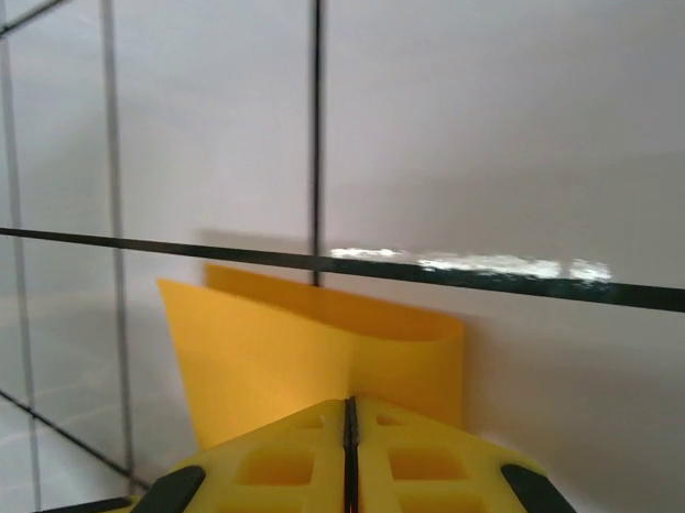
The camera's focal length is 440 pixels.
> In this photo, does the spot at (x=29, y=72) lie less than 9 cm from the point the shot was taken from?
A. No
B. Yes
A.
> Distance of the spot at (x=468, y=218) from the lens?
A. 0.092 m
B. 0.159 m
A.
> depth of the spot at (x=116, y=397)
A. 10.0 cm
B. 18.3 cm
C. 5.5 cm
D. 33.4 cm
B.
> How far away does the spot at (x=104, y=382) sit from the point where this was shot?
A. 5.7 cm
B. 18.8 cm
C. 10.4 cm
B.
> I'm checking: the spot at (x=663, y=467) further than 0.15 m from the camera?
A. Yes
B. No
B.
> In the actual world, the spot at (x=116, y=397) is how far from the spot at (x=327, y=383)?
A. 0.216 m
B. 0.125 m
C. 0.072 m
B.
